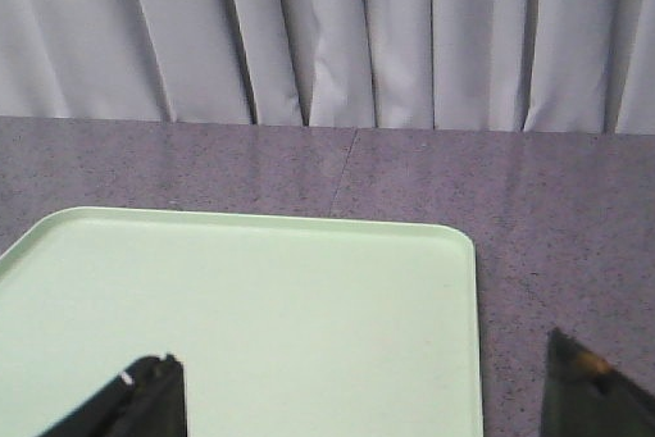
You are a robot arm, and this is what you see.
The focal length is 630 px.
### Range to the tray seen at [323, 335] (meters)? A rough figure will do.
0.43

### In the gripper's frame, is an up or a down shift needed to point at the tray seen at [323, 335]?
down

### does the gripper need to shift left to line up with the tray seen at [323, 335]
Yes

